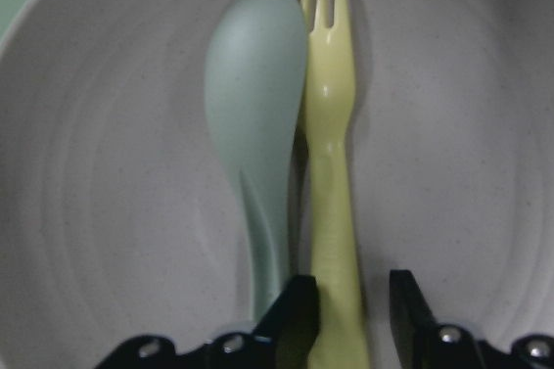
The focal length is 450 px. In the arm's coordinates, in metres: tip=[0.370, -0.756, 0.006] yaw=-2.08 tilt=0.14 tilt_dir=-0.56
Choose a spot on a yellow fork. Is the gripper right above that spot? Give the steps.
Yellow fork: at (331, 144)
Where the gripper would land: (349, 299)
Offset right in the picture ≈ -0.005 m
Offset up in the picture ≈ 0.054 m
Picture right, in the arm's axes = (cos(yaw), sin(yaw)) = (cos(-2.08), sin(-2.08)) = (-0.487, -0.873)
Picture up, in the arm's axes = (-sin(yaw), cos(yaw)) = (0.873, -0.487)
Move = offset right × picture right + offset up × picture up = -0.005 × (-0.487, -0.873) + 0.054 × (0.873, -0.487) = (0.050, -0.022) m
New position = tip + move = (0.370, -0.756) + (0.050, -0.022) = (0.420, -0.778) m
Length of the move = √(0.050² + (-0.022)²) = 0.055 m
Lined up (within 0.02 m)? 0.055 ≥ 0.02, so no
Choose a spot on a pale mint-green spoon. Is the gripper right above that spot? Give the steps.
Pale mint-green spoon: at (253, 95)
Where the gripper would land: (349, 299)
Offset right in the picture ≈ -0.030 m
Offset up in the picture ≈ 0.072 m
Picture right, in the arm's axes = (cos(yaw), sin(yaw)) = (cos(-2.08), sin(-2.08)) = (-0.487, -0.873)
Picture up, in the arm's axes = (-sin(yaw), cos(yaw)) = (0.873, -0.487)
Move = offset right × picture right + offset up × picture up = -0.030 × (-0.487, -0.873) + 0.072 × (0.873, -0.487) = (0.077, -0.009) m
New position = tip + move = (0.370, -0.756) + (0.077, -0.009) = (0.447, -0.765) m
Length of the move = √(0.077² + (-0.009)²) = 0.078 m
Lined up (within 0.02 m)? 0.078 ≥ 0.02, so no
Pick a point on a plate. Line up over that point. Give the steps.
Plate: at (489, 144)
Where the gripper would land: (349, 299)
Offset right in the picture ≈ 0.050 m
Offset up in the picture ≈ 0.053 m
Picture right, in the arm's axes = (cos(yaw), sin(yaw)) = (cos(-2.08), sin(-2.08)) = (-0.487, -0.873)
Picture up, in the arm's axes = (-sin(yaw), cos(yaw)) = (0.873, -0.487)
Move = offset right × picture right + offset up × picture up = 0.050 × (-0.487, -0.873) + 0.053 × (0.873, -0.487) = (0.022, -0.069) m
New position = tip + move = (0.370, -0.756) + (0.022, -0.069) = (0.392, -0.825) m
Length of the move = √(0.022² + (-0.069)²) = 0.072 m
Lined up before moving (within 0.02 m)? 0.072 ≥ 0.02, so no
